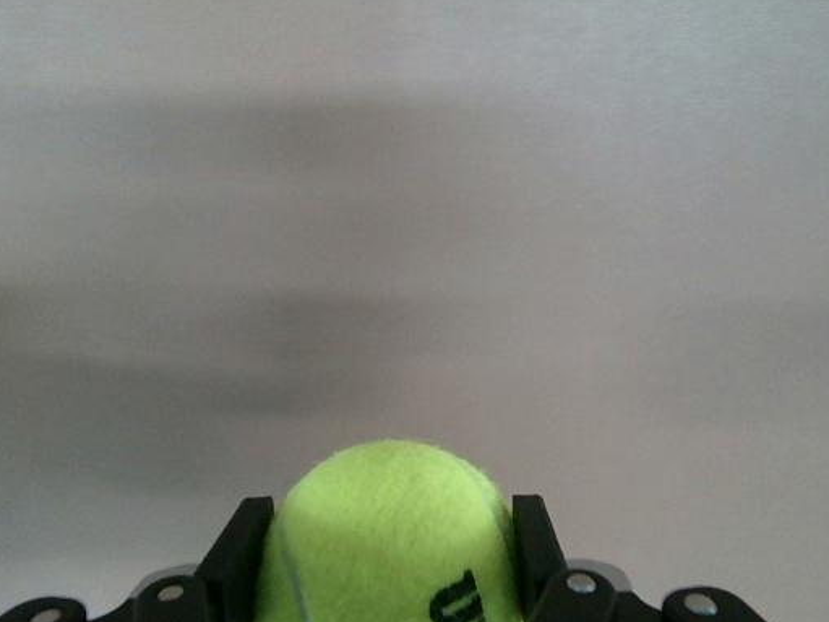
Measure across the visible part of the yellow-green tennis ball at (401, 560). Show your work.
Actual size ~ 5.2 cm
Opposite edges: (263, 560), (511, 560)
Apparent size = 511 - 263 = 248 px
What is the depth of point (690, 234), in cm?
29.9
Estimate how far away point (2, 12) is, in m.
0.28
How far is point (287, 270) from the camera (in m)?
0.32
